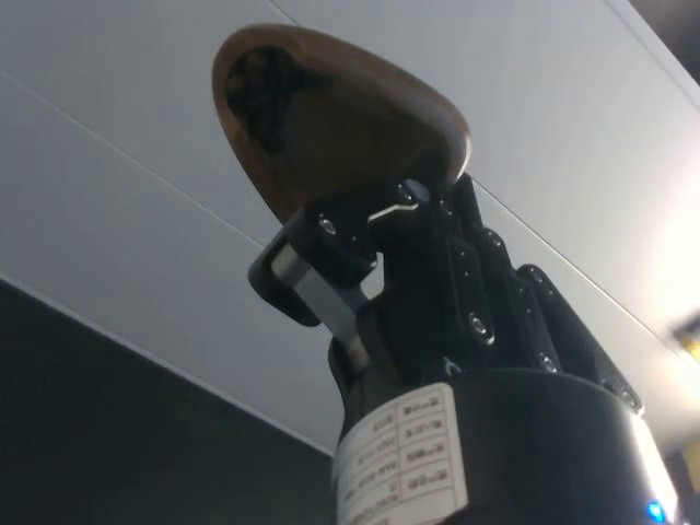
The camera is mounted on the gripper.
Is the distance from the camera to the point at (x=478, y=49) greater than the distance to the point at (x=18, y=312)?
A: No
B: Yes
A
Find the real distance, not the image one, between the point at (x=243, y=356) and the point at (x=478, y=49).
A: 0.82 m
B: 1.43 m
A
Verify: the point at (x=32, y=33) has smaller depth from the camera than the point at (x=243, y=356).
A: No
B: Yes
B
